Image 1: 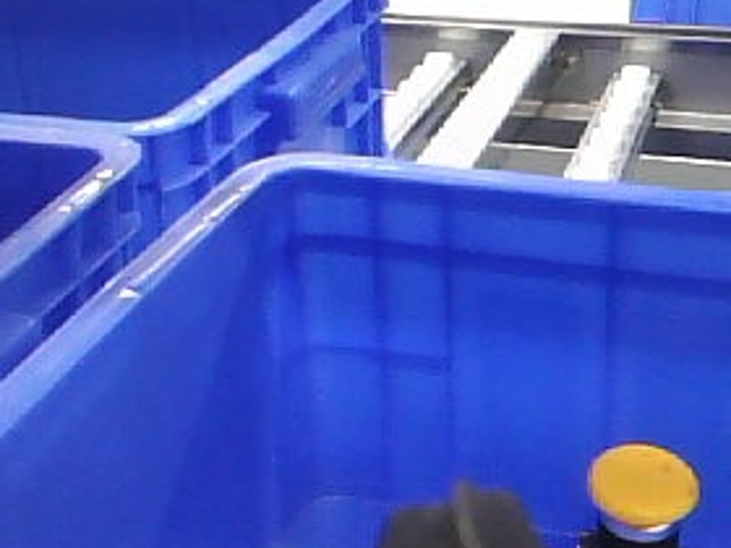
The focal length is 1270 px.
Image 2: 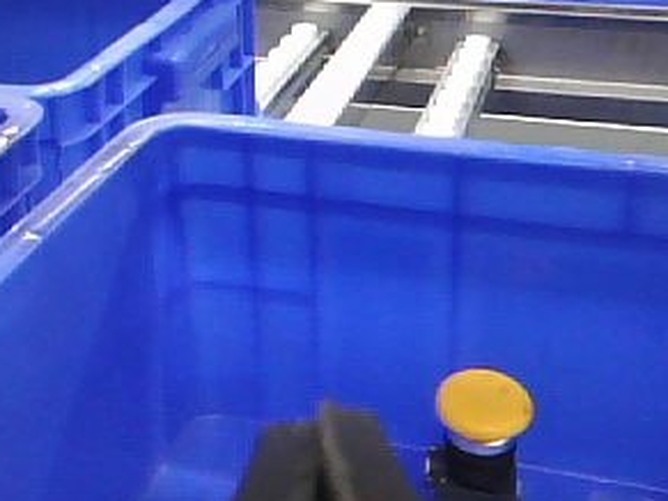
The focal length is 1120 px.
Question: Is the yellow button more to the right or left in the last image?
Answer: right

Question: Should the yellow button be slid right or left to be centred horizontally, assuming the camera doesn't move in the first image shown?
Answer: left

